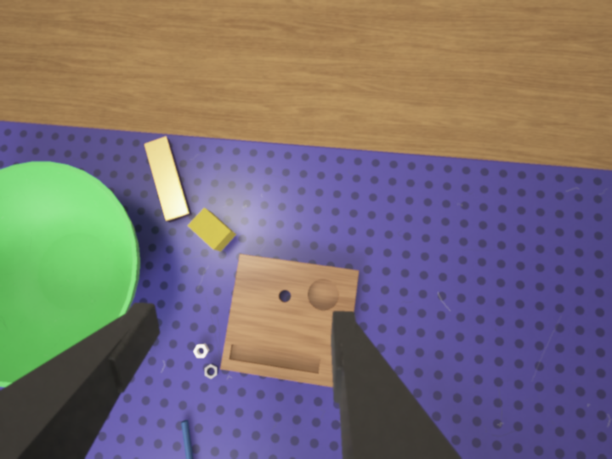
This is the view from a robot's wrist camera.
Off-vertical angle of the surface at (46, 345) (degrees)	43
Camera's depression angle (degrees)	81
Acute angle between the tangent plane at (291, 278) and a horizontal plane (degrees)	0
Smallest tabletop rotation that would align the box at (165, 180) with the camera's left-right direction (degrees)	71
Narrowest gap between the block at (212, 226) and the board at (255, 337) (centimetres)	1.5
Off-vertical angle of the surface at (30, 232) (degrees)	52
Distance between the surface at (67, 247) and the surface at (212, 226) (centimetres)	13.4
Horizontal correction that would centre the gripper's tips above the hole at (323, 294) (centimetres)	3.7
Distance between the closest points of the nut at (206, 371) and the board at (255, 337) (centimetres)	0.4
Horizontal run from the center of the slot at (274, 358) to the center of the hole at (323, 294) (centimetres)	6.3
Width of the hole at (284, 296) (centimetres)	1.0
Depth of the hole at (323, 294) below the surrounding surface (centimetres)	0.4
